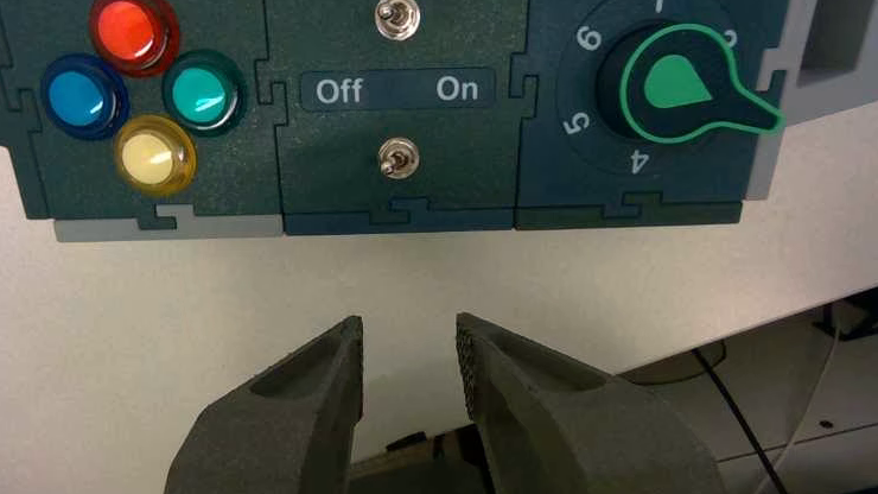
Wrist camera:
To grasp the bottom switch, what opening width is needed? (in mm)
16 mm.
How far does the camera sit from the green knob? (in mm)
182 mm.
